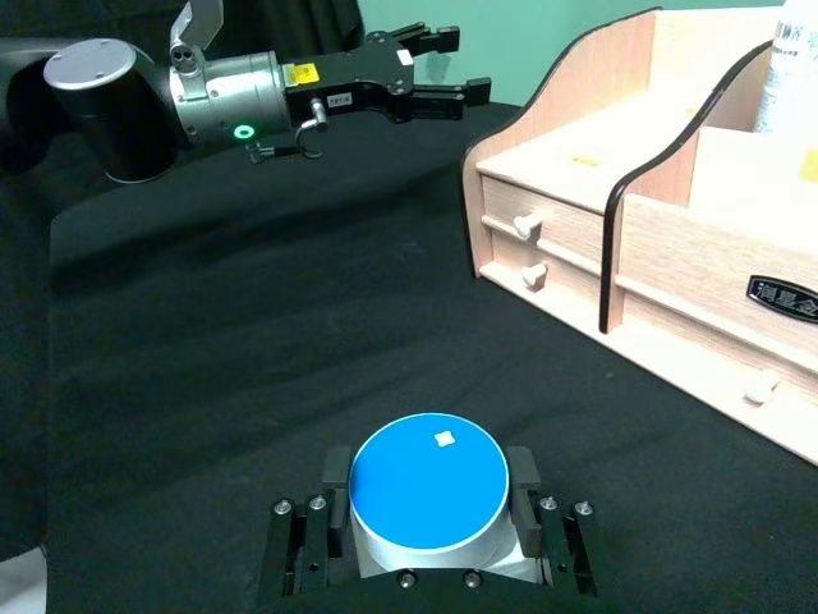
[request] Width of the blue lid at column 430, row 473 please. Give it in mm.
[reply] Probably around 45 mm.
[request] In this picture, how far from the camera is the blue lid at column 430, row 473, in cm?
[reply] Estimated at 14.7 cm.
